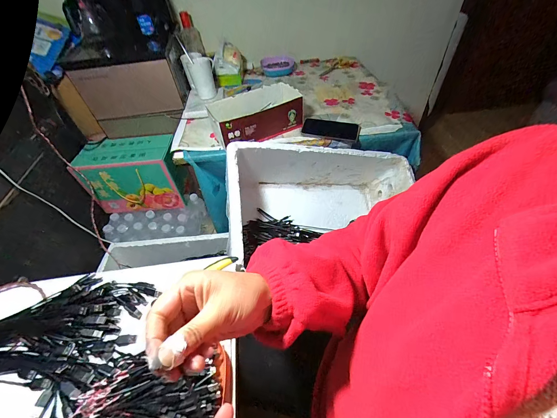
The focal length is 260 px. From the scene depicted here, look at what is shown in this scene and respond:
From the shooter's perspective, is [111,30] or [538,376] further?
[111,30]

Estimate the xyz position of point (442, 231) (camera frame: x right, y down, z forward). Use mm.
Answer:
(140, 19, 220)

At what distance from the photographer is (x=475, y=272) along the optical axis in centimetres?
18.8

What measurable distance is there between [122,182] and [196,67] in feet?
1.532

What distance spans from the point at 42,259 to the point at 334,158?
842 millimetres

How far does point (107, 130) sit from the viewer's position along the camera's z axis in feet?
3.034

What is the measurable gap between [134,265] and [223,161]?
1.832 feet

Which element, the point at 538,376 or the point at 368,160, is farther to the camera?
the point at 368,160

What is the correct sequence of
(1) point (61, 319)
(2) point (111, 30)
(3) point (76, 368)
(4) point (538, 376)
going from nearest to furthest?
(4) point (538, 376) < (3) point (76, 368) < (1) point (61, 319) < (2) point (111, 30)

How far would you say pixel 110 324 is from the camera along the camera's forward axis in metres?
0.444

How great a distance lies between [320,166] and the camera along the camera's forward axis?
0.763m

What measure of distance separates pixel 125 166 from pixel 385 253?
0.854m

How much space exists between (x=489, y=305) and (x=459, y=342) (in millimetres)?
33

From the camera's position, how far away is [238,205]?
59.5cm

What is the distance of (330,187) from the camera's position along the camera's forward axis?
875 millimetres

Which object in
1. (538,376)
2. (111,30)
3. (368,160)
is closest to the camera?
(538,376)

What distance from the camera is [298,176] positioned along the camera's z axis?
81.5 centimetres

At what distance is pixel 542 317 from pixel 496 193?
0.296 feet

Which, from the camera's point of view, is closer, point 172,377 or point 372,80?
point 172,377

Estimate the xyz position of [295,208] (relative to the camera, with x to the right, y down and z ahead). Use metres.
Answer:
(0.058, -0.002, 0.855)

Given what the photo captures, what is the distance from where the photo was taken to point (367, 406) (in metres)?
0.243

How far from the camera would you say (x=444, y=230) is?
0.219 meters

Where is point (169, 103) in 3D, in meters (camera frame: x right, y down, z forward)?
(-0.376, -0.366, 0.890)
